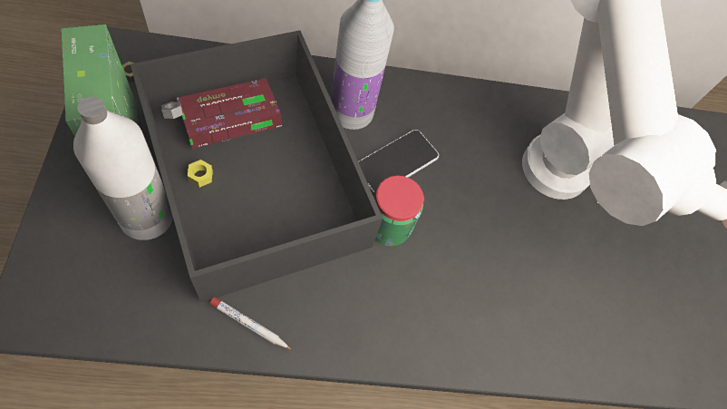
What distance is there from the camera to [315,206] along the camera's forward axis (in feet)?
3.320

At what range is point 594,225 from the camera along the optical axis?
3.513ft

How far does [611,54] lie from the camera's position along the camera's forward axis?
0.751m

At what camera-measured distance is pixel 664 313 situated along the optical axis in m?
1.007

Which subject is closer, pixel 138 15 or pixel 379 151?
pixel 379 151

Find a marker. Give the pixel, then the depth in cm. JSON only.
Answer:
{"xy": [247, 322], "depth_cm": 89.4}

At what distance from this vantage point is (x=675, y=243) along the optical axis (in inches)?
42.34

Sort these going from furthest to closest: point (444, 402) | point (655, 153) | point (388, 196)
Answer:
point (444, 402)
point (388, 196)
point (655, 153)

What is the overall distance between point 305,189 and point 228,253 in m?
0.177

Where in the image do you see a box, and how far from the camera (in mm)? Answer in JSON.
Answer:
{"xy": [229, 112], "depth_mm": 1027}

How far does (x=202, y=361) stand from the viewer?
873mm

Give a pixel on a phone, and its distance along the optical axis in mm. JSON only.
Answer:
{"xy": [398, 159], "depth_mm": 1072}

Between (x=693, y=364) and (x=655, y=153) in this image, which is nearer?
(x=655, y=153)

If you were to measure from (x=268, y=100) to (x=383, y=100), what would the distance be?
23.5 centimetres

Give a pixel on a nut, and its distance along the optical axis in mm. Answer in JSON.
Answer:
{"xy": [197, 168], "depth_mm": 1005}

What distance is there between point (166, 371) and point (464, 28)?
117.7cm

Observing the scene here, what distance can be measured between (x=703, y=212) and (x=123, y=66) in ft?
3.302

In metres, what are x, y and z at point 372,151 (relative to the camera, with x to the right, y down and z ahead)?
(0.017, -0.101, 1.082)

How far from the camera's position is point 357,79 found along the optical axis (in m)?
0.965

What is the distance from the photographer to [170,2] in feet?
4.592

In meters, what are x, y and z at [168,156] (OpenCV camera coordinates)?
(-0.350, -0.086, 1.020)
